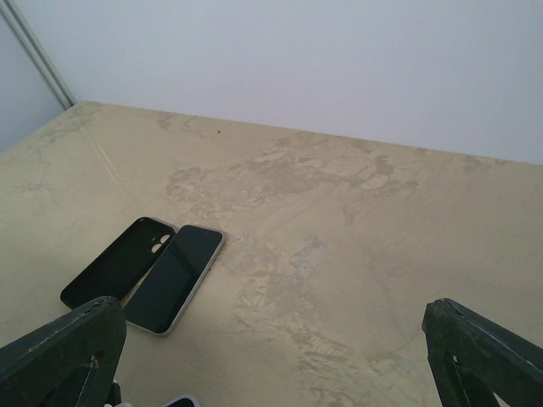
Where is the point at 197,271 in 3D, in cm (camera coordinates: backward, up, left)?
(-40.6, -8.6, 9.1)

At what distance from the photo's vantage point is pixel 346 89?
509mm

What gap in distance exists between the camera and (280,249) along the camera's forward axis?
1.390 feet

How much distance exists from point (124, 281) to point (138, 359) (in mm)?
106

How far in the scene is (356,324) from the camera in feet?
1.12

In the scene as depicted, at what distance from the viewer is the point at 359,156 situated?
0.53 metres

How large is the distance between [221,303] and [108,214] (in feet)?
0.86

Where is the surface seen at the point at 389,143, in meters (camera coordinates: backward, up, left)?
(-0.538, 0.094, -0.190)

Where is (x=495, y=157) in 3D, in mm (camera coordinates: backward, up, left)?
(-478, 65, -325)

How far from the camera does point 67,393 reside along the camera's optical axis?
7.8 centimetres

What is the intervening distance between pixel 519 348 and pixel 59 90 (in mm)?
1008

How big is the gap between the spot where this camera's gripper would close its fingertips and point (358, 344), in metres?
0.27

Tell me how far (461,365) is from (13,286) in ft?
1.79

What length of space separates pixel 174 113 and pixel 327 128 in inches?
13.72

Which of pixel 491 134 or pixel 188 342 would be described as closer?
pixel 188 342

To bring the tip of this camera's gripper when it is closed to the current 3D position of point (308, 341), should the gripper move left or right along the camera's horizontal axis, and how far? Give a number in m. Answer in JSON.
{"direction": "right", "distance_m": 0.037}

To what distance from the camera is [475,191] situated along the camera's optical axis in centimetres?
44.0

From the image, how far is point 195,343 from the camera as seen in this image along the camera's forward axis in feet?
1.16

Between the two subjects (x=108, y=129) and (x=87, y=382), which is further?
(x=108, y=129)

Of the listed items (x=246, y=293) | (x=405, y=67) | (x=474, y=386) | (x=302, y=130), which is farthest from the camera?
(x=302, y=130)

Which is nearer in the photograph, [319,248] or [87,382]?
[87,382]

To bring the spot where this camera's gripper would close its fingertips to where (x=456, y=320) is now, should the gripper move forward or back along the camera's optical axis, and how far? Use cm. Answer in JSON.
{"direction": "back", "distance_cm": 1.7}

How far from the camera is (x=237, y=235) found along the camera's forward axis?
1.478 feet

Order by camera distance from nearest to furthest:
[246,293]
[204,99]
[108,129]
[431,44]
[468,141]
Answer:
[246,293] → [431,44] → [468,141] → [204,99] → [108,129]

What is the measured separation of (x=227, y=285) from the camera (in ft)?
1.30

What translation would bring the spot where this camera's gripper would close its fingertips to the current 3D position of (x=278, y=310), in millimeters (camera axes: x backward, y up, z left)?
(-270, -87, -7)
